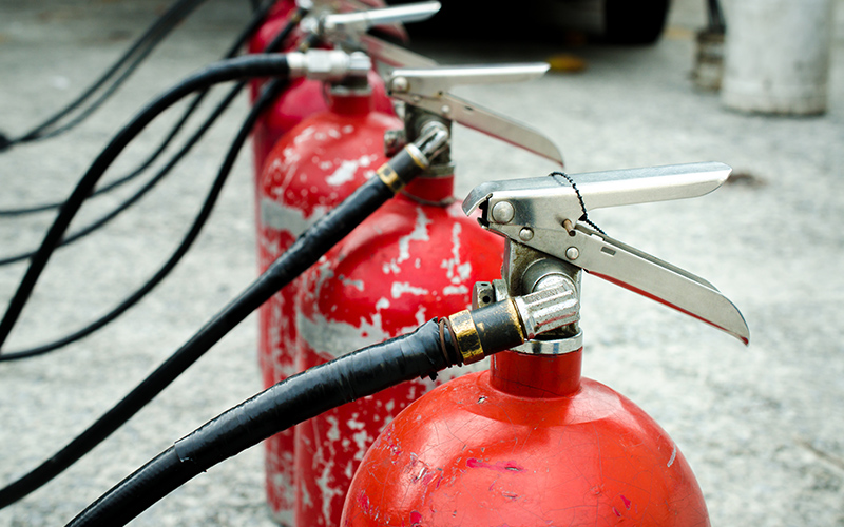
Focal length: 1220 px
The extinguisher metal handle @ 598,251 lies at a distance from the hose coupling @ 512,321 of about 5.4 cm.
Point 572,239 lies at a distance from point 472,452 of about 10.0 cm.
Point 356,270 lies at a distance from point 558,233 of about 18.8 cm.
